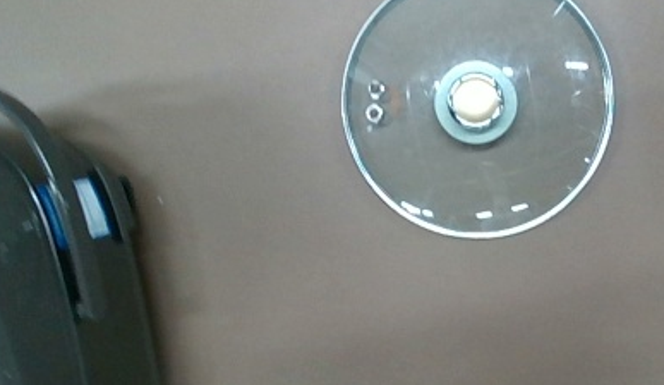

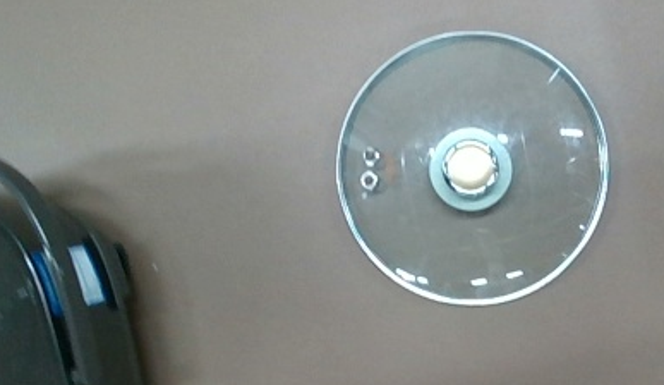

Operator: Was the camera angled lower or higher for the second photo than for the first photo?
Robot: higher
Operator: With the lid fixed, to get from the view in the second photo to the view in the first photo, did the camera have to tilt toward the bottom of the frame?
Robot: yes
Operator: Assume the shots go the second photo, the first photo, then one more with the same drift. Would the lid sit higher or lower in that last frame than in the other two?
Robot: higher
